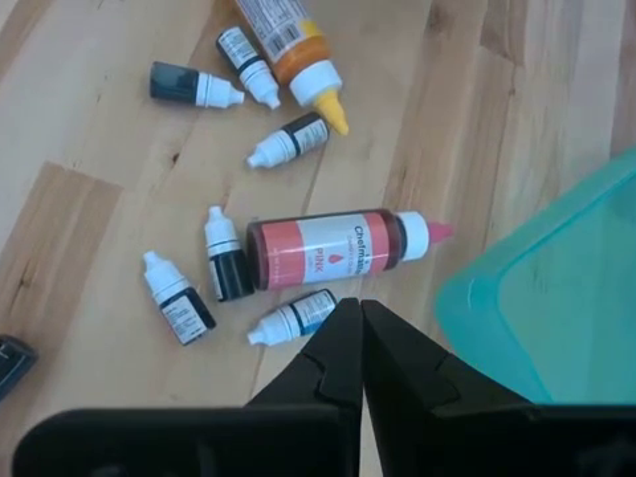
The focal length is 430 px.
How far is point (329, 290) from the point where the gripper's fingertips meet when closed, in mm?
123

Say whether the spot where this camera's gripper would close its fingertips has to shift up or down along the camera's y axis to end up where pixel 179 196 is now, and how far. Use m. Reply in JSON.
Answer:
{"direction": "up", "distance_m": 0.042}

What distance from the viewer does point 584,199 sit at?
24.9cm

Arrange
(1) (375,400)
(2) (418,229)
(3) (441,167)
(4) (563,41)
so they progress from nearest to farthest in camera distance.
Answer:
(1) (375,400)
(2) (418,229)
(3) (441,167)
(4) (563,41)

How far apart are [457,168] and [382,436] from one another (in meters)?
0.238

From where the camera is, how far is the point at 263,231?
0.208 meters

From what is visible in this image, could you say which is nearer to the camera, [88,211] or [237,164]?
[88,211]

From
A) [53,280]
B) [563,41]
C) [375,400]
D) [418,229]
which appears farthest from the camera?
[563,41]

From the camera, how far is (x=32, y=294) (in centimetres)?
20.1

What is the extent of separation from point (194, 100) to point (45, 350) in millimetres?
143

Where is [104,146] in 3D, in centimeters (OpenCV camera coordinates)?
(-11.1, -4.8, 22.2)

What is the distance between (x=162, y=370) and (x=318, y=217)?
10.9 centimetres

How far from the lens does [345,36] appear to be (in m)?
0.279

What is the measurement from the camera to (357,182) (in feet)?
0.864

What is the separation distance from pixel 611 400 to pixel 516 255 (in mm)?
164

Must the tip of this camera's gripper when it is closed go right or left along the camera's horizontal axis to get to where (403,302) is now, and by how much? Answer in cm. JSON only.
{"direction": "right", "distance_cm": 4.1}

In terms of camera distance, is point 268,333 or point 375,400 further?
point 268,333

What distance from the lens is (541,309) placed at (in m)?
0.289

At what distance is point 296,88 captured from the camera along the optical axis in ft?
0.790

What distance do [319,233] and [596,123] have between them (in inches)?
10.49

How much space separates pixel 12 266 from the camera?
7.90 inches

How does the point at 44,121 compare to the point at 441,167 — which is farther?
the point at 441,167

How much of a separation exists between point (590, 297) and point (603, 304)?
0.013m

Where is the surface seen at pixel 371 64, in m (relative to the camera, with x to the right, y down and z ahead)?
(0.035, -0.114, 0.282)

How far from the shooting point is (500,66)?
316 millimetres

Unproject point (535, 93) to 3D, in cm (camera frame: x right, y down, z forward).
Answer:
(16.4, -10.9, 32.3)

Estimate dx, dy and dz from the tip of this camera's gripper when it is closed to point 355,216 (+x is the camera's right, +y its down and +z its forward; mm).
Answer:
(9, -31, 117)
